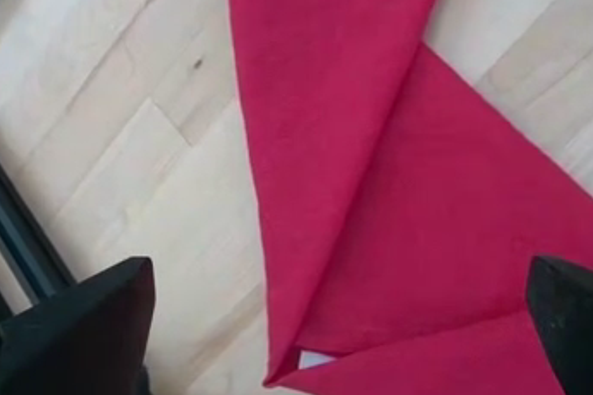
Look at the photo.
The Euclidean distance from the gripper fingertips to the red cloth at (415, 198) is 15.1 cm.
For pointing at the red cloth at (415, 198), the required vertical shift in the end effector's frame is down.
